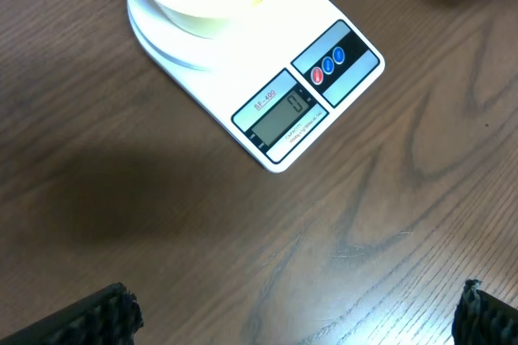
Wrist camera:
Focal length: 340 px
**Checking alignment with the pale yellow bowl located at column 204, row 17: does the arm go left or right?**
left

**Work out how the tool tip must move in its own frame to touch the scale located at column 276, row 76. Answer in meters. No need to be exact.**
0.02 m to the left / 0.03 m up / 0.23 m forward

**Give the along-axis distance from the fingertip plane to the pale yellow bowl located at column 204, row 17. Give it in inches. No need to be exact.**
7 in

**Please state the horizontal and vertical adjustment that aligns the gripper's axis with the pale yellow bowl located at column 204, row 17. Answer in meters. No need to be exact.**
0.06 m to the left / 0.08 m up

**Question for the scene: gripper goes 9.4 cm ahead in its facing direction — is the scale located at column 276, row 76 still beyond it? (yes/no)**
yes

